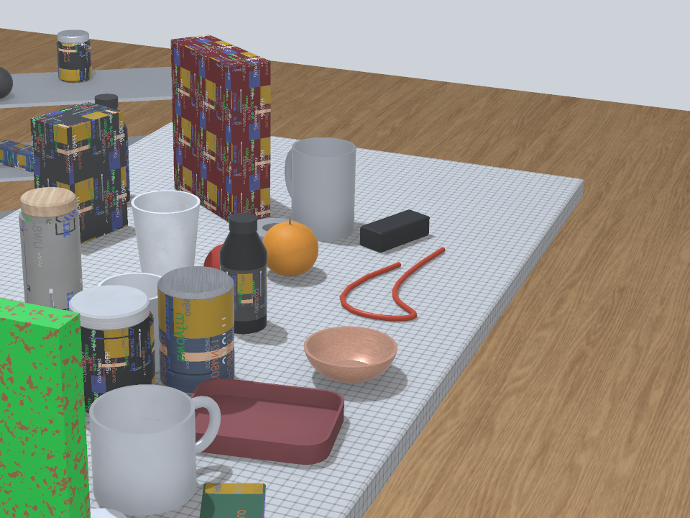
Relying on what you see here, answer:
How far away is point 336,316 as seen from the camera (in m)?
1.58

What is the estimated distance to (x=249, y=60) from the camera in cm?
177.9

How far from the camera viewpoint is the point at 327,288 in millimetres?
1649

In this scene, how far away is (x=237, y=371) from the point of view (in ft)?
4.75

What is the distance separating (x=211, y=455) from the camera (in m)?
1.29

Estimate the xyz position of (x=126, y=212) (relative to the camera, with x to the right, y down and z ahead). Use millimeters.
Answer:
(-277, -59, 1810)

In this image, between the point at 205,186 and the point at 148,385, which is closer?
the point at 148,385

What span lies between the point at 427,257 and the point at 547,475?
150.0 cm

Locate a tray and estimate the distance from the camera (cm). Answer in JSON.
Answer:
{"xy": [271, 420], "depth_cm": 134.9}

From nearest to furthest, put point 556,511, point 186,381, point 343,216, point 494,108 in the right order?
1. point 186,381
2. point 343,216
3. point 556,511
4. point 494,108

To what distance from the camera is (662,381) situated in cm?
353.8

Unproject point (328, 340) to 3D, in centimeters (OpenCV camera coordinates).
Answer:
(-1.7, 8.4, 147.1)

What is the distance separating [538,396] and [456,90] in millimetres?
2731

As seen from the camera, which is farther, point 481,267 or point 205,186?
point 205,186

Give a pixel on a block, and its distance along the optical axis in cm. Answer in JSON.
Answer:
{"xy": [394, 231], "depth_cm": 175.8}

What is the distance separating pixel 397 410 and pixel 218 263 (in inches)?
12.50

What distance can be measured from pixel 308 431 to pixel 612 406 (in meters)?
2.19

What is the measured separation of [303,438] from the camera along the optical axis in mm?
1319

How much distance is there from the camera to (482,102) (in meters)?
5.82
